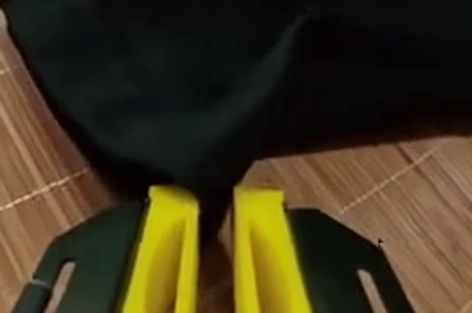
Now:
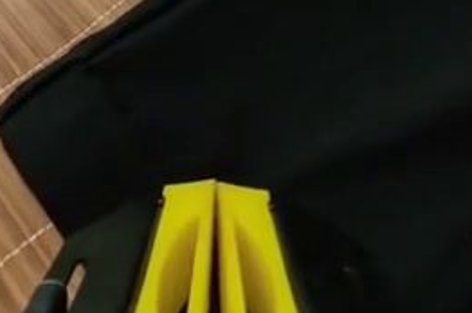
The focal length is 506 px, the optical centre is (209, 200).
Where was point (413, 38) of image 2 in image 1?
[349, 126]
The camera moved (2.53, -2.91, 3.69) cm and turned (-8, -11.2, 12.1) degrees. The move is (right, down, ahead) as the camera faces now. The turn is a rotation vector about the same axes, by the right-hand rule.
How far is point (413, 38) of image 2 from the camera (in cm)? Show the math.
Same point in image 1: (349, 126)
Lens distortion: too large to triangulate
Estimated depth ≈ 25.8 cm
